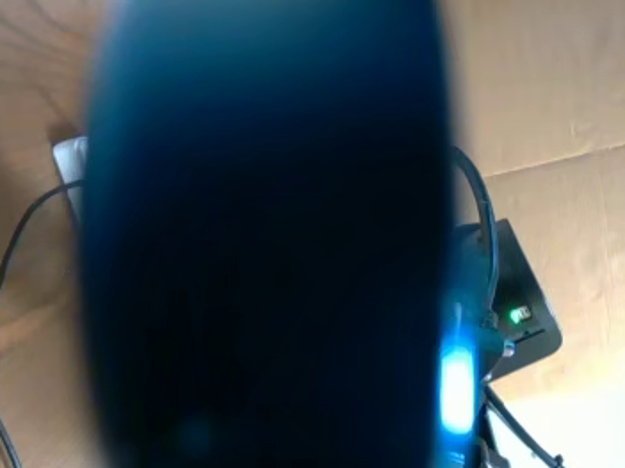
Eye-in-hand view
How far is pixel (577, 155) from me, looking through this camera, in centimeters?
85.1 centimeters.

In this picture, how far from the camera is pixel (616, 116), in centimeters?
82.7 centimeters.

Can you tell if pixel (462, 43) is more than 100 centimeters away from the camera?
Nope.

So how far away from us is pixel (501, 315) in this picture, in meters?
0.258 meters.

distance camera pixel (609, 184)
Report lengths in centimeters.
85.2 centimeters.

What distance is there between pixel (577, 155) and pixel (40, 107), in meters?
0.712 meters.

